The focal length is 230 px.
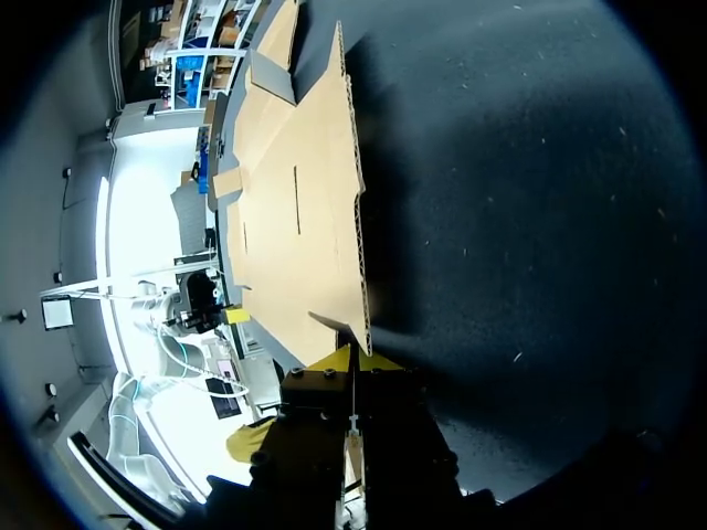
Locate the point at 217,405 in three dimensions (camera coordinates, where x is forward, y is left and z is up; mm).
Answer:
(2303, 1874, -1892)

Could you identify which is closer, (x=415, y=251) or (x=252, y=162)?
(x=415, y=251)

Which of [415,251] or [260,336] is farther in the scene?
[260,336]

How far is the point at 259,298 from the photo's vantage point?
0.246 m

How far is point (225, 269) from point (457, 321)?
71.4cm

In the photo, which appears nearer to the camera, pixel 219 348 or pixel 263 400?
pixel 219 348

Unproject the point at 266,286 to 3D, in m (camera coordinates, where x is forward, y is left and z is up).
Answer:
(0.213, 0.086, -0.020)

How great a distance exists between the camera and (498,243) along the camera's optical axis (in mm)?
49

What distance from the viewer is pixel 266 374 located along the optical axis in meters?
3.020

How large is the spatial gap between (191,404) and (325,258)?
3.557 m

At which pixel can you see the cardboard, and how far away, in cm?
[304, 210], 12.6 cm

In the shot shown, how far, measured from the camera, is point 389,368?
83 mm

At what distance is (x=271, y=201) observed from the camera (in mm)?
177

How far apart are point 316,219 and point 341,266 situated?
0.032 m

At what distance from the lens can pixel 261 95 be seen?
0.653 feet

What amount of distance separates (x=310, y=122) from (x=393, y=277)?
99 mm

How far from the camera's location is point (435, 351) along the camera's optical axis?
0.069 m

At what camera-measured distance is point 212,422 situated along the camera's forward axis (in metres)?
2.206
